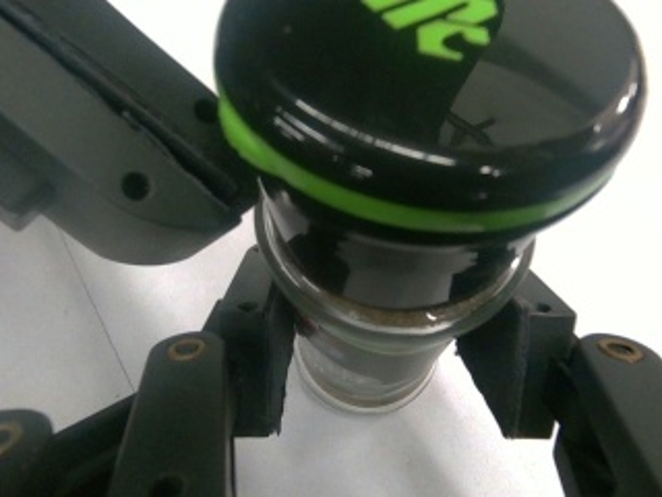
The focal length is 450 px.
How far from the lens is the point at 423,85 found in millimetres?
35

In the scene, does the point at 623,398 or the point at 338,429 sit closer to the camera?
the point at 623,398

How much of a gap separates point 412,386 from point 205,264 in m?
0.082

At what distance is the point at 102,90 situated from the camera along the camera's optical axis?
0.200 ft

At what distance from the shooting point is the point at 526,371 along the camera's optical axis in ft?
0.235

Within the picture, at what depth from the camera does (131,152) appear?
6.0 centimetres

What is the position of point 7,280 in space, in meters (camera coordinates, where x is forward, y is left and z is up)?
(0.146, 0.106, -0.011)

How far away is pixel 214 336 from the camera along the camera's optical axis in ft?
0.225

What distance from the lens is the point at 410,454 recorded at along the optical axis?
0.398ft

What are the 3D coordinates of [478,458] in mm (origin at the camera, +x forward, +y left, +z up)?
(121, -40, -57)

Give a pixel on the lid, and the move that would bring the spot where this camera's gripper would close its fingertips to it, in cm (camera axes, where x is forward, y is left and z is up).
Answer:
(425, 102), offset (-7.8, 0.2, 2.0)

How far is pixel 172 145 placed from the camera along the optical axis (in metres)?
0.064

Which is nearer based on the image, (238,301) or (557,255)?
(238,301)

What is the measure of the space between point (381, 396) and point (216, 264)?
7.7cm

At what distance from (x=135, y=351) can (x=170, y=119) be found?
0.308 feet

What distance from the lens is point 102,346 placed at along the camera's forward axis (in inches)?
5.35

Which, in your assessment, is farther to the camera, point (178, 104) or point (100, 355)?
point (100, 355)

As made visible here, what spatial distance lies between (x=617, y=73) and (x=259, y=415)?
6.5cm
